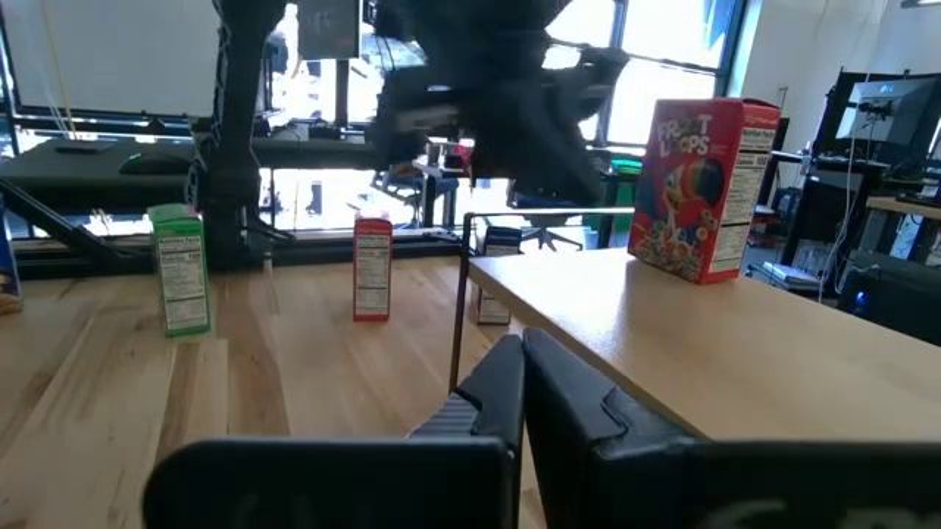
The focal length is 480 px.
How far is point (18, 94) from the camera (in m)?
3.009
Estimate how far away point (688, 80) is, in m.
4.525
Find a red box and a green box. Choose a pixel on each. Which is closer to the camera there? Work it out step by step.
Red box: at (710, 141), depth ≈ 30.9 cm
Green box: at (174, 219), depth ≈ 45.9 cm
Comparison: 30.9 < 45.9
Answer: red box
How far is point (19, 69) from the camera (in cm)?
297.5
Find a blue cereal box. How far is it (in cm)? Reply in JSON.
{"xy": [11, 300], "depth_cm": 50.1}
